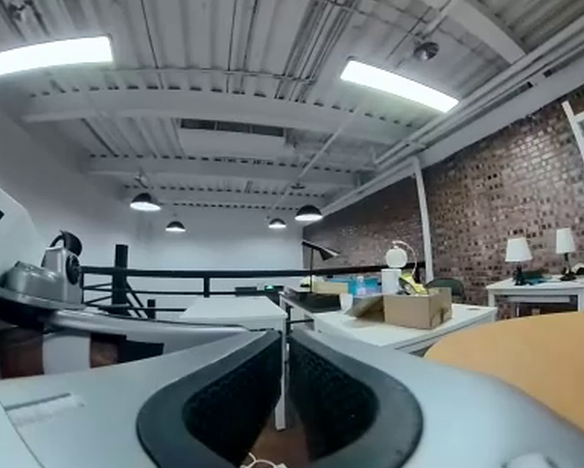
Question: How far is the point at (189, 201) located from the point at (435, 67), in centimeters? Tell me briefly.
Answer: The distance from the point at (189, 201) to the point at (435, 67) is 501.7cm.

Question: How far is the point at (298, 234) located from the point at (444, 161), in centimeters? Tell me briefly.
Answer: The distance from the point at (298, 234) to the point at (444, 161) is 367.5cm.

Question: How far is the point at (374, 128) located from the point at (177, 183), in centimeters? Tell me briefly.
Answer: The distance from the point at (374, 128) to the point at (177, 183) is 413.2cm.

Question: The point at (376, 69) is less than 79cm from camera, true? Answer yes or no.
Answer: No.

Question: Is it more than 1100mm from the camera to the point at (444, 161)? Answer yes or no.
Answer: Yes.

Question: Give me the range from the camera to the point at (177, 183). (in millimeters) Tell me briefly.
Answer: The distance from the camera to the point at (177, 183) is 4647mm.

